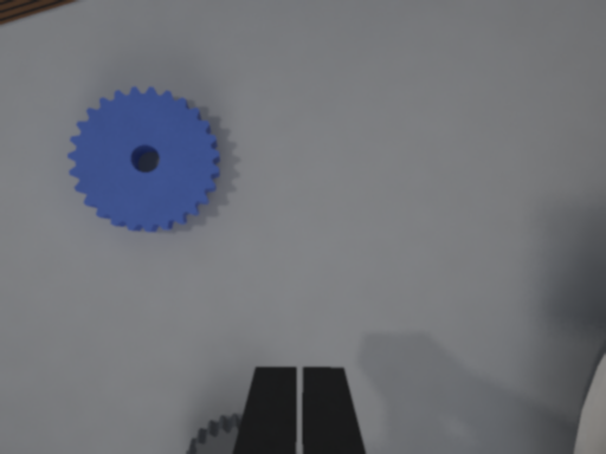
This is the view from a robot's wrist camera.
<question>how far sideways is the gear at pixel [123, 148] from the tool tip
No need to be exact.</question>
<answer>5 cm to the left</answer>
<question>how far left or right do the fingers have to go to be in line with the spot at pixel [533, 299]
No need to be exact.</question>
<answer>8 cm to the right</answer>
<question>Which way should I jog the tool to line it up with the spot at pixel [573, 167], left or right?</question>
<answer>Right</answer>
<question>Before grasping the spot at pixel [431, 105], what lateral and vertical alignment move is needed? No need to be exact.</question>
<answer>5 cm to the right, 4 cm up</answer>
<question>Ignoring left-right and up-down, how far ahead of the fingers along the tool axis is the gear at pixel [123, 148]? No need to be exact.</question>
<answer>Around 6 cm</answer>
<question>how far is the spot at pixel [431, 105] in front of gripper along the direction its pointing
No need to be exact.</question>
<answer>Around 9 cm</answer>
